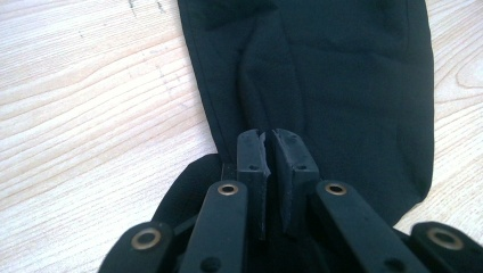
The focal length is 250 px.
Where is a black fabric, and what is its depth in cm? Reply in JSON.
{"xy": [312, 66], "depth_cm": 16.7}
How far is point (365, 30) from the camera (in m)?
0.181
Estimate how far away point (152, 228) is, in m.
0.061
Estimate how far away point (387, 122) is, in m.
0.139
